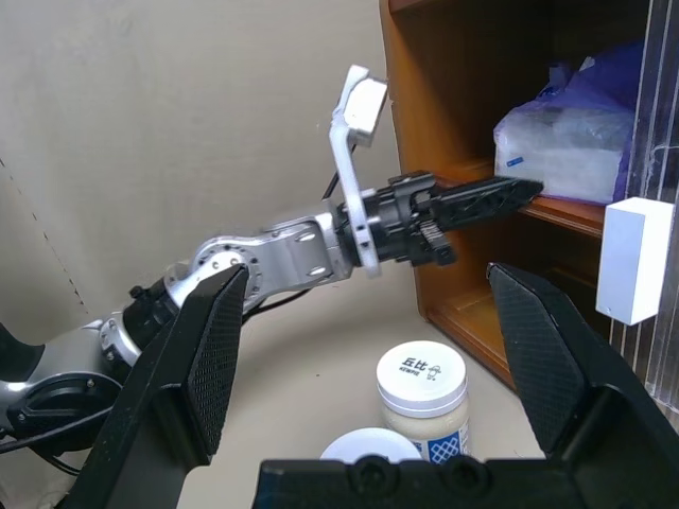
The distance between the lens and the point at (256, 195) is 33 inches.
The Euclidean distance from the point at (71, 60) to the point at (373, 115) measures 26 inches.
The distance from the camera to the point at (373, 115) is 11 inches.
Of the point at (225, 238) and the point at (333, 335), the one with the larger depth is the point at (333, 335).
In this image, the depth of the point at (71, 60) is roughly 27 inches.
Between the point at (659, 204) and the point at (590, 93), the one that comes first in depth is the point at (659, 204).
